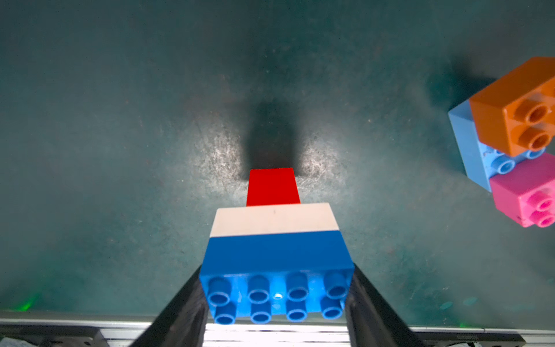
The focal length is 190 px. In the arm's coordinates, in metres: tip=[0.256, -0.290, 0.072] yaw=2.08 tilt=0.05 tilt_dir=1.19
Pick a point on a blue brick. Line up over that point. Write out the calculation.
Blue brick: at (299, 262)
Going straight down, the gripper lands at: (275, 279)
Error right in the picture ≈ 0.010 m
Error up in the picture ≈ 0.023 m
Picture right, in the arm's axes = (cos(yaw), sin(yaw)) = (cos(2.08), sin(2.08)) = (-0.487, 0.873)
Picture up, in the arm's axes = (-sin(yaw), cos(yaw)) = (-0.873, -0.487)
Move = error right × picture right + error up × picture up = 0.010 × (-0.487, 0.873) + 0.023 × (-0.873, -0.487) = (-0.025, -0.002) m
Target = tip + move = (0.256, -0.290) + (-0.025, -0.002) = (0.231, -0.292) m
Length of the move = √((-0.025)² + (-0.002)²) = 0.025 m
Already lined up (within 0.02 m)? 0.025 ≥ 0.02, so no
